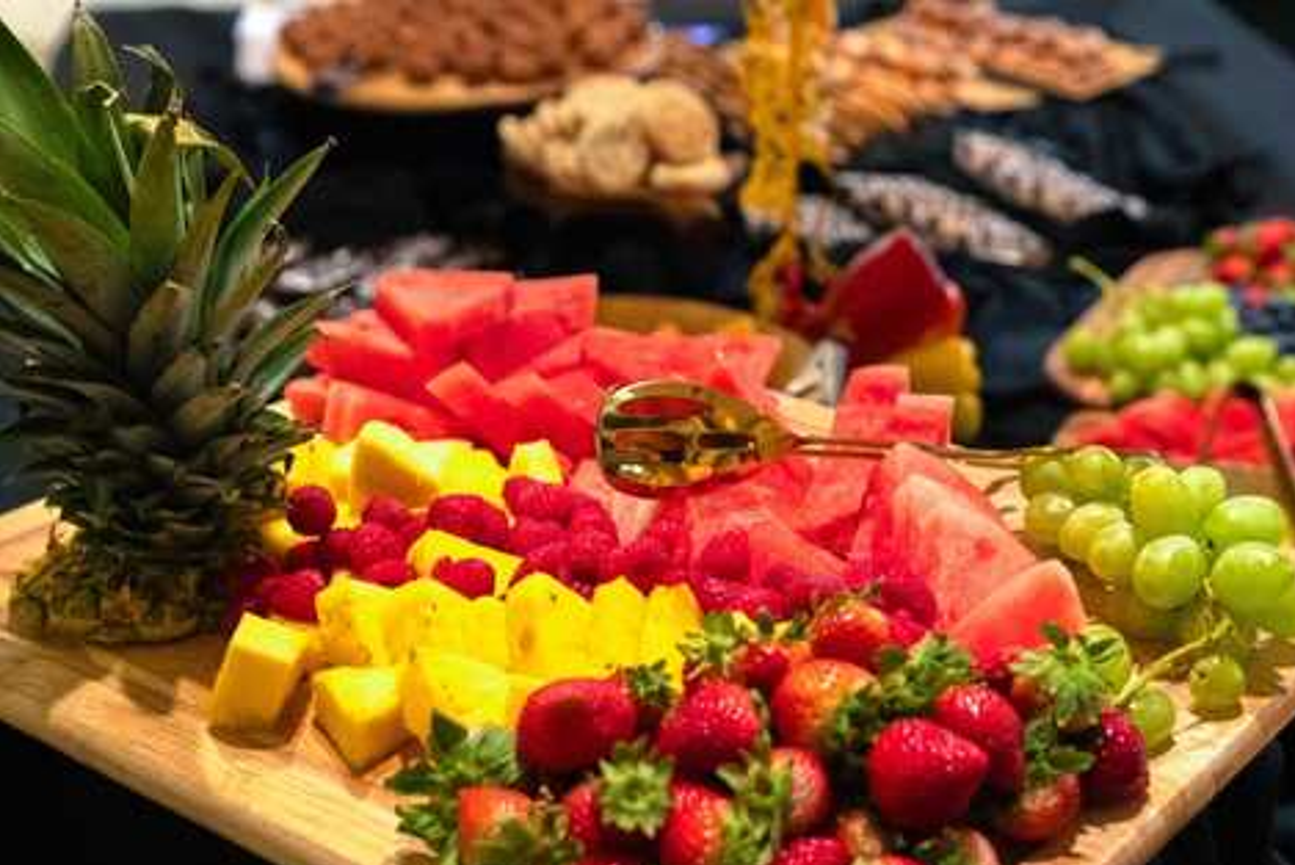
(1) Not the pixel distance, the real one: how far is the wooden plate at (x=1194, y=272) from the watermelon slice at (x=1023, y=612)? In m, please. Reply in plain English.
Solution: They're about 0.948 metres apart.
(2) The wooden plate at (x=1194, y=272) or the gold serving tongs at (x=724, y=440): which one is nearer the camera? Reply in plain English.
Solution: The gold serving tongs is nearer.
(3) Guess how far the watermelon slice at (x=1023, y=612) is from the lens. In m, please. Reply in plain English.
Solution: Depth: 1.077 metres.
